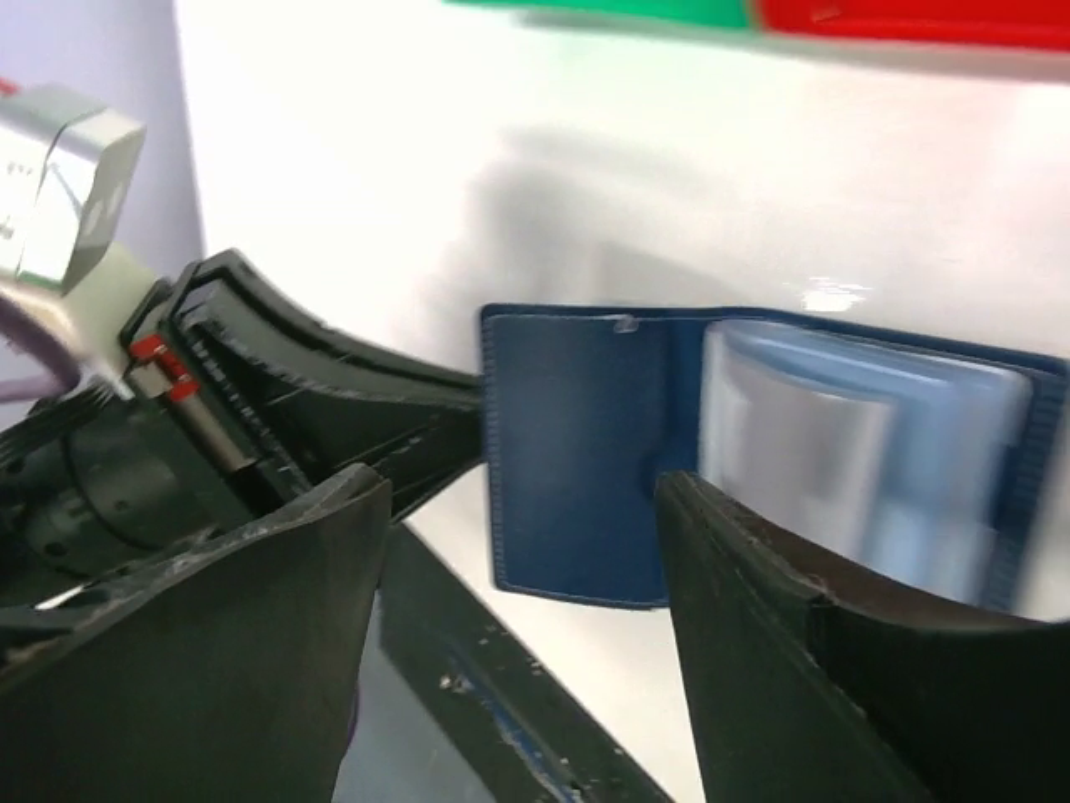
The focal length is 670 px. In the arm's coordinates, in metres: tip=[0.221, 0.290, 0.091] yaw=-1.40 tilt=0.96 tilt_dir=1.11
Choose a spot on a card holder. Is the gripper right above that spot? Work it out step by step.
Card holder: at (604, 397)
Spot straight below the gripper: (730, 400)
Error right in the picture ≈ -0.025 m
Error up in the picture ≈ 0.000 m
Picture right, in the arm's axes = (cos(yaw), sin(yaw)) = (cos(-1.40), sin(-1.40)) = (0.170, -0.985)
Picture up, in the arm's axes = (-sin(yaw), cos(yaw)) = (0.985, 0.170)
Move = error right · picture right + error up · picture up = -0.025 · (0.170, -0.985) + 0.000 · (0.985, 0.170) = (-0.004, 0.025) m
Target = tip + move = (0.221, 0.290) + (-0.004, 0.025) = (0.217, 0.315) m
Distance to move = √((-0.004)² + 0.025²) = 0.025 m
Lined up (within 0.02 m)? 0.025 ≥ 0.02, so no
